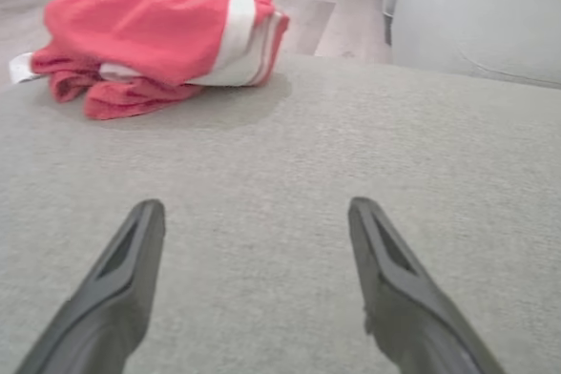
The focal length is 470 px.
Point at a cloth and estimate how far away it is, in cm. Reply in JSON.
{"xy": [166, 32], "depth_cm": 32.4}
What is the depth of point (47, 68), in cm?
36.3
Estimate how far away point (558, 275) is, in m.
0.223
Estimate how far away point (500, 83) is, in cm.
44.4
